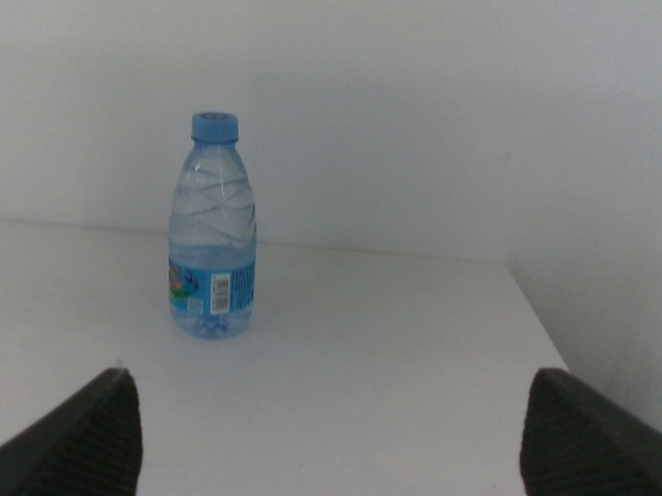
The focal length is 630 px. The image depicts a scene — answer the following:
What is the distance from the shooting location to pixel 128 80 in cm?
58.7

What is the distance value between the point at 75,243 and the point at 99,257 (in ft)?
0.14

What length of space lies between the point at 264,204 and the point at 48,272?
0.22 m

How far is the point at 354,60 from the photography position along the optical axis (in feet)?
1.92

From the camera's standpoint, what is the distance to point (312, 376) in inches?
17.77

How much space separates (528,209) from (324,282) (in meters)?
0.23

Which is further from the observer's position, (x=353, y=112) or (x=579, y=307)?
(x=579, y=307)

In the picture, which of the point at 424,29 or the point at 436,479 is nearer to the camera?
the point at 436,479

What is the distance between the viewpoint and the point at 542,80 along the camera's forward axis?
0.60 m

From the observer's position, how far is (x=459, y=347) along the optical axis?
51.6 centimetres

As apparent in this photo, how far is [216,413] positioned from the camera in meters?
0.40

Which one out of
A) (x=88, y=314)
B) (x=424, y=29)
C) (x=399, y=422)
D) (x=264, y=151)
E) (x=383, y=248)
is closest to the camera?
(x=399, y=422)

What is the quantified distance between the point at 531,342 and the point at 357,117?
25.8 cm

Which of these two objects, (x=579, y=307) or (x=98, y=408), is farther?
(x=579, y=307)

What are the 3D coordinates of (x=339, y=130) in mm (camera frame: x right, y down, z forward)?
(8, -114, 612)

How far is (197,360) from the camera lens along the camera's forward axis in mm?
450

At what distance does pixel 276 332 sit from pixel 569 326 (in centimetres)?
37.1

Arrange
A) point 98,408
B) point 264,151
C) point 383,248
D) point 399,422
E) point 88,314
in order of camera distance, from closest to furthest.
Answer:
1. point 98,408
2. point 399,422
3. point 88,314
4. point 264,151
5. point 383,248

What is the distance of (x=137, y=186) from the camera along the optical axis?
631mm

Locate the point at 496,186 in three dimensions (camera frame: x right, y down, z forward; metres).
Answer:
(0.165, -0.062, 0.640)

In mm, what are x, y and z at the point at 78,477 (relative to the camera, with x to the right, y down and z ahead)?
(-36, 33, 89)

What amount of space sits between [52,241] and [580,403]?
1.943ft

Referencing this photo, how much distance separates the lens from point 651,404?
2.087 ft
